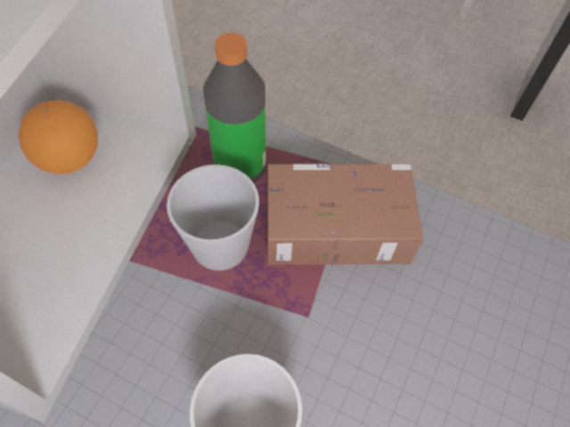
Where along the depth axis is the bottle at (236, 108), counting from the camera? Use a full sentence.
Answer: From where the picture was taken, the bottle at (236, 108) is about 54.0 cm away.
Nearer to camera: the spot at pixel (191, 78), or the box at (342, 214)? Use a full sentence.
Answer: Of the spot at pixel (191, 78) and the box at (342, 214), nearest the camera position is the box at (342, 214).
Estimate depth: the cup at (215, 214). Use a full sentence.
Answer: Relative to the camera, the cup at (215, 214) sits at a depth of 61.7 cm.
